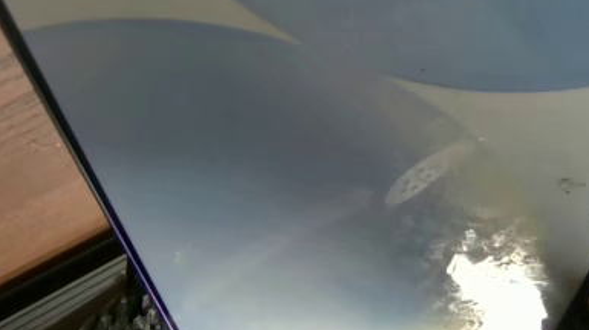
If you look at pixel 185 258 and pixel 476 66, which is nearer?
pixel 476 66

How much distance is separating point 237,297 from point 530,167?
56mm

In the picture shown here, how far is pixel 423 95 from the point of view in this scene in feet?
0.20

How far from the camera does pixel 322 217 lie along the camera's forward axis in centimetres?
7.7

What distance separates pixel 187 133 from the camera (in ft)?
0.23

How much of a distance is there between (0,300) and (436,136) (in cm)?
31.7

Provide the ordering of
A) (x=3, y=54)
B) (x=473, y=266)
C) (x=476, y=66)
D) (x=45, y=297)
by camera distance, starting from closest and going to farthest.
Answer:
(x=476, y=66) → (x=473, y=266) → (x=3, y=54) → (x=45, y=297)

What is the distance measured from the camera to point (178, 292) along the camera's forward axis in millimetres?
94

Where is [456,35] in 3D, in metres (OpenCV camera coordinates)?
(0.018, -0.015, 0.053)

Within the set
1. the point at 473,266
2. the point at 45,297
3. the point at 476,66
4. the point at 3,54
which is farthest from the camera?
the point at 45,297

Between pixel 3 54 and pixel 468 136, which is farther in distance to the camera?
pixel 3 54

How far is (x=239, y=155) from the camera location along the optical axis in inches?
2.79

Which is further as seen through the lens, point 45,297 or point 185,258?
point 45,297

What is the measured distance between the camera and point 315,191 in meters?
0.07

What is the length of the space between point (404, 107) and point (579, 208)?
1.22 inches

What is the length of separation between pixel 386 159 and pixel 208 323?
0.05 m

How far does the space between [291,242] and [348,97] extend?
0.099 ft

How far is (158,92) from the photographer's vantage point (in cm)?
6.5

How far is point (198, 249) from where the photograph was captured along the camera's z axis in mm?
85

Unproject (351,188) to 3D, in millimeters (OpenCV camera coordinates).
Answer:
(8, 3, 72)

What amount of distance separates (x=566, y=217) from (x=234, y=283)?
0.183 feet

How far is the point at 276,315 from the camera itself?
0.315 ft

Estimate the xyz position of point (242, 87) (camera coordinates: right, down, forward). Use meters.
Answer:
(-0.006, -0.010, 0.063)
